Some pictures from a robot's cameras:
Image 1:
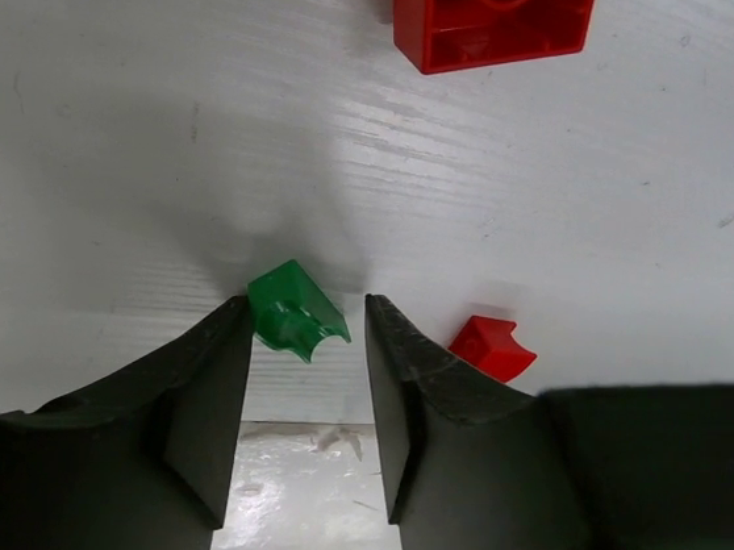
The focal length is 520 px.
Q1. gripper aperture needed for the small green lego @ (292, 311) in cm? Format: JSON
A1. {"value_cm": 2.3}

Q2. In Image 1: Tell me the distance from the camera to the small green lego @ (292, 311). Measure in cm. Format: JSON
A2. {"value_cm": 13.5}

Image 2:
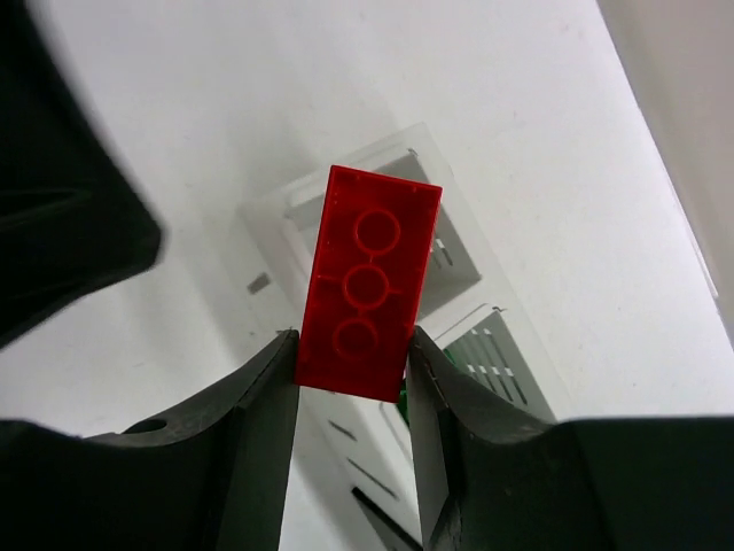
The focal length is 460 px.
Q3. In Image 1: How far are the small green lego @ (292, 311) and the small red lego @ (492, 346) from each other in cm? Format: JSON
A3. {"value_cm": 6.9}

